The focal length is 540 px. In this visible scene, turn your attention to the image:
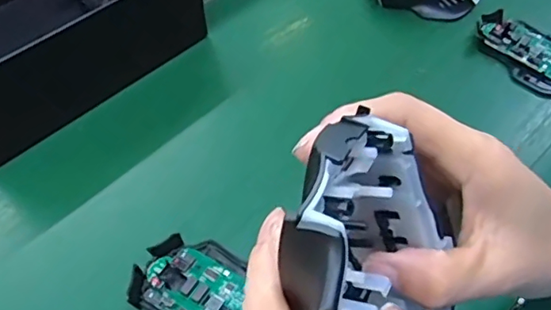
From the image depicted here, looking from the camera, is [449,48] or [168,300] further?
[449,48]

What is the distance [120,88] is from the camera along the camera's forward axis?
1.624ft

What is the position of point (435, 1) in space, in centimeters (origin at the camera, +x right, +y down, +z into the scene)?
(16.1, -15.4, 53.7)

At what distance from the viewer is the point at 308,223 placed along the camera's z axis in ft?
0.464

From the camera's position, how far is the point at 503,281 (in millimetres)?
198

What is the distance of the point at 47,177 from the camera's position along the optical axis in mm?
469

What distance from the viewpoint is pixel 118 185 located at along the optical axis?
42.9 cm

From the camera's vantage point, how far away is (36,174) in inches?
18.35

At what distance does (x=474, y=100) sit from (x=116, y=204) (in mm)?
333

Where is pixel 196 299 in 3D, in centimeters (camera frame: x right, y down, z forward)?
(-5.3, 9.6, 36.9)

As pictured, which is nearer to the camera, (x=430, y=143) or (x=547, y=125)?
(x=430, y=143)

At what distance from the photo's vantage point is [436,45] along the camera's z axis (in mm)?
541

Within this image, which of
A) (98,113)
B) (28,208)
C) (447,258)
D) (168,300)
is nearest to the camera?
(447,258)

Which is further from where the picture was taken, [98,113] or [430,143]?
[98,113]

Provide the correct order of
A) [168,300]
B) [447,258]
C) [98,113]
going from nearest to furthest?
[447,258], [168,300], [98,113]

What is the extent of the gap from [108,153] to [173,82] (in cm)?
8.9

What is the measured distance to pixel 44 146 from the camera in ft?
1.568

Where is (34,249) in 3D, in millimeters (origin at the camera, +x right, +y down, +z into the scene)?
(-177, 69, 411)

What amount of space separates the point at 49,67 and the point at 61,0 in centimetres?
13.8

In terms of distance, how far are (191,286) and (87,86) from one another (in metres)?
0.205

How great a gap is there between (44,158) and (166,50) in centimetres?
14.2

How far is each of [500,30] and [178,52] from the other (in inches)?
12.12

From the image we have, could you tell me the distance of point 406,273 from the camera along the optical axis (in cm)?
19.0
